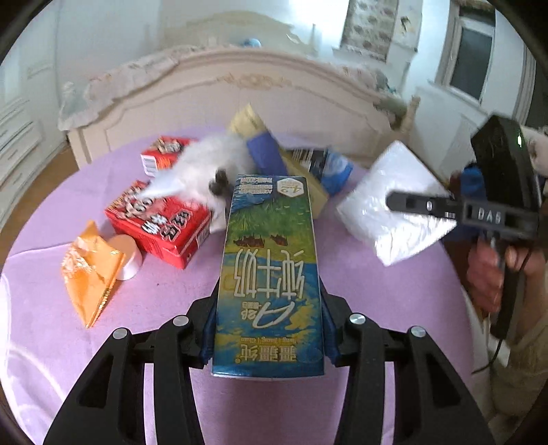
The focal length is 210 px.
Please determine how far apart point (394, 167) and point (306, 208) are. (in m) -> It's about 0.118 meters.
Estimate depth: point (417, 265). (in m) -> 0.182 meters, roughly.
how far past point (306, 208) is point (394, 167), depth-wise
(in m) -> Roughly 0.050 meters farther from the camera.
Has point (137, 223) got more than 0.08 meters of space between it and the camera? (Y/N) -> Y
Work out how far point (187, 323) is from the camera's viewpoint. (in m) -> Estimated at 0.072 meters.
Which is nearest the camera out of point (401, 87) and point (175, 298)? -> Point (175, 298) is nearer the lens.
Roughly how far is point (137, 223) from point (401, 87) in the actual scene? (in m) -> Just about 2.887 meters.
